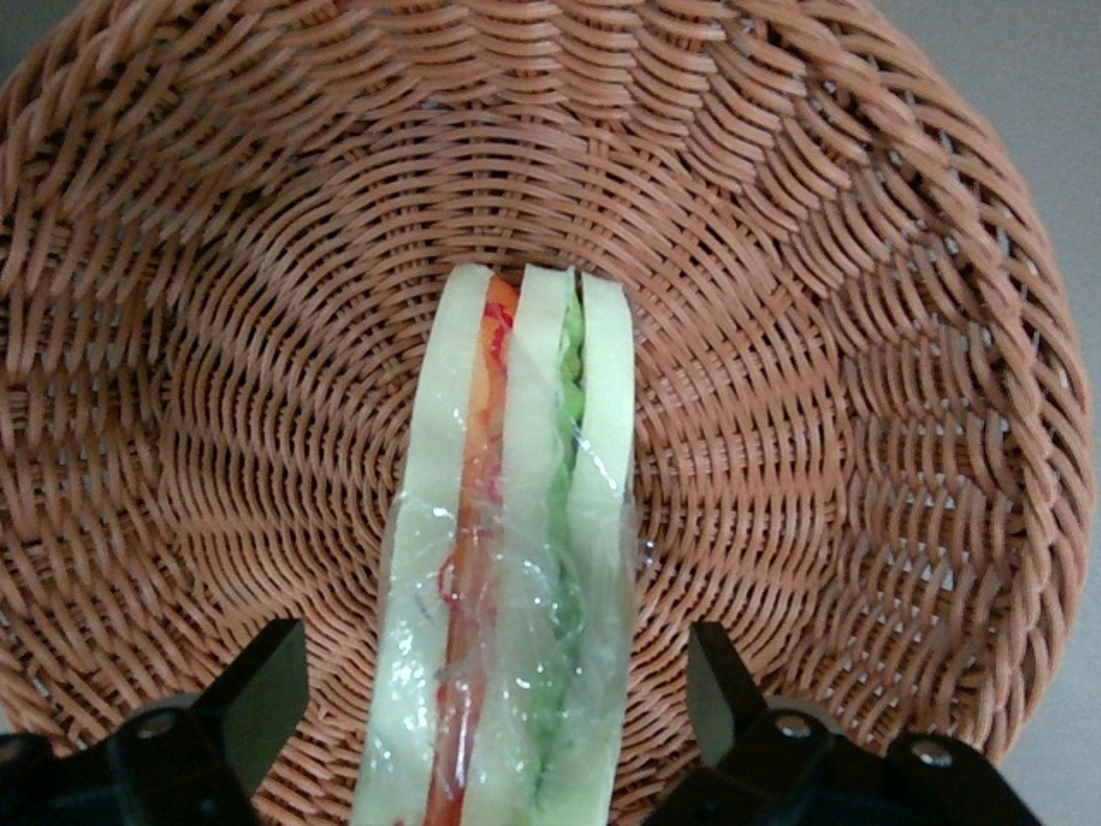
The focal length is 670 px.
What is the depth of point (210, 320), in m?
0.205
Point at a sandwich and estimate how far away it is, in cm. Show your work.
Location: (508, 570)
Edges: (388, 538), (634, 569)
Apparent span = √((634 − 388)² + (569 − 538)²) = 248 px
True span ≈ 5.1 cm
Depth = focal length × true span / apparent span = 670 × 5.1 / 248 = 13.8 cm
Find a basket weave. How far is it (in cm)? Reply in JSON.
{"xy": [826, 415], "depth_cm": 19.2}
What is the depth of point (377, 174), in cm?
19.1
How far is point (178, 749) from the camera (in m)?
0.098
